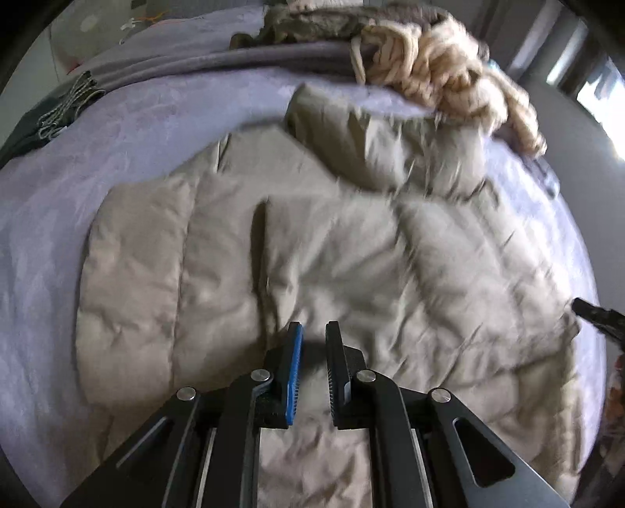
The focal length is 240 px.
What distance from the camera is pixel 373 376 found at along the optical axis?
0.249 feet

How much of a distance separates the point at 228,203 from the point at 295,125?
10.6cm

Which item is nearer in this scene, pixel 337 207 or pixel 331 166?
pixel 337 207

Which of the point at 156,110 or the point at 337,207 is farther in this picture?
the point at 156,110

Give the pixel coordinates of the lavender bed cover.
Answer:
(51, 219)

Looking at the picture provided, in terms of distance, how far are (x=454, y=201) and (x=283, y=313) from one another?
0.643 feet

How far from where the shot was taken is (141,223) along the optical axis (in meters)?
0.13

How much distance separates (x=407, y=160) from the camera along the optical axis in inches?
7.62

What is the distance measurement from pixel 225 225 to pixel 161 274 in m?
0.05

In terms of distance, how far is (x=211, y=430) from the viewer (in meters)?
0.06

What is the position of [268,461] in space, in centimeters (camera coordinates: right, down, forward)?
(-2.5, 10.6, 9.8)

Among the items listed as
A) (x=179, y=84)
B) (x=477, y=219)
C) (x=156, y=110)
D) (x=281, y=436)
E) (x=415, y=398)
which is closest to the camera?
(x=415, y=398)

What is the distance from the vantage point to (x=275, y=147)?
17.5 cm

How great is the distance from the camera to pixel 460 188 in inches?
7.89

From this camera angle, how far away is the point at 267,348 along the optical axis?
0.396 ft

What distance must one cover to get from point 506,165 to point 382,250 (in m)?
0.42

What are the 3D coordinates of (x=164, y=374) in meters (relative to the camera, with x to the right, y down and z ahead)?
(-0.084, 0.060, 0.106)

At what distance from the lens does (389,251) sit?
146 mm
